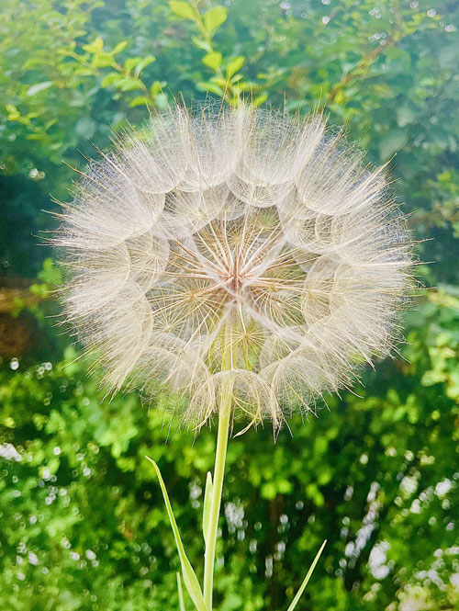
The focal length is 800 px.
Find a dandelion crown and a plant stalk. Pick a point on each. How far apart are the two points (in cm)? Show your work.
Dandelion crown: at (233, 260), depth ≈ 19.5 cm
Plant stalk: at (218, 470), depth ≈ 19.9 cm
Difference across the image ≈ 5.2 cm
Depth difference = 19.9 - 19.5 = 0.4 cm
Straight-line distance = sqrt(difference across the image^2 + depth difference^2) = sqrt(5.2^2 + 0.4^2) = 5.2 cm
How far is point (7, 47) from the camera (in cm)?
23.2
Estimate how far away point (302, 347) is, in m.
0.195
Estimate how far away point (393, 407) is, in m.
0.230
